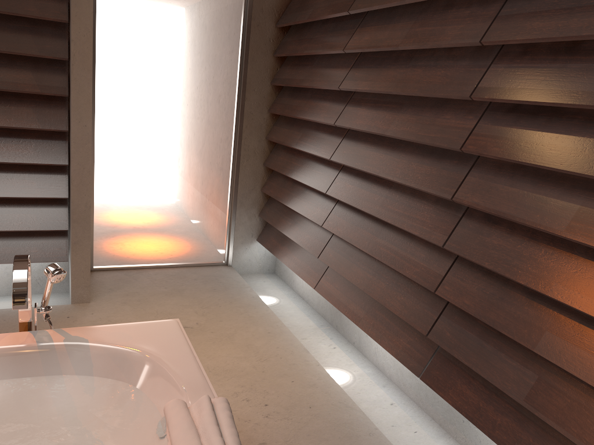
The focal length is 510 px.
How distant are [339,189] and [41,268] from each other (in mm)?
1871

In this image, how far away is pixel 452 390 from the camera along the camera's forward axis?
1.98 metres

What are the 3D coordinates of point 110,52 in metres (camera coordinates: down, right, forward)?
(-1.04, -1.14, 3.14)

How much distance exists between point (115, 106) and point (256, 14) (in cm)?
110

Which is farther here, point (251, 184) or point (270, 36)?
point (251, 184)

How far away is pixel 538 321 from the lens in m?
1.65

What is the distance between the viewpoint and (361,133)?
2681mm

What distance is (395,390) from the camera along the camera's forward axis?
8.28 ft

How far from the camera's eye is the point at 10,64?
2.69m

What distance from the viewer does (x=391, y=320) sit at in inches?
94.4

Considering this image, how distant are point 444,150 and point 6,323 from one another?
2.29 m

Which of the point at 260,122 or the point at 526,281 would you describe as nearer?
the point at 526,281

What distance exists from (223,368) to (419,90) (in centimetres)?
153

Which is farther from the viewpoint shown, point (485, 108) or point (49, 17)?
point (49, 17)

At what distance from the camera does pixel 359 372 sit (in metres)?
2.65

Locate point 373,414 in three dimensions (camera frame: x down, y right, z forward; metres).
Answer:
(0.86, 0.34, 2.31)

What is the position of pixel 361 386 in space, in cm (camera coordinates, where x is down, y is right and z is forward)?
(81, 31, 252)

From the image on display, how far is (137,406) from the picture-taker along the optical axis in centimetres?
139

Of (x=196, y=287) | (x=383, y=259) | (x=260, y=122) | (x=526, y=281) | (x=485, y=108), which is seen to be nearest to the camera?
(x=526, y=281)

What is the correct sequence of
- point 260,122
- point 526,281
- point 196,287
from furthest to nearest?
point 260,122
point 196,287
point 526,281

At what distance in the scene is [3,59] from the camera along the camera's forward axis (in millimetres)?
2688

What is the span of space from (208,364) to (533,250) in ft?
5.02

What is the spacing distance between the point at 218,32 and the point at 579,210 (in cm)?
259
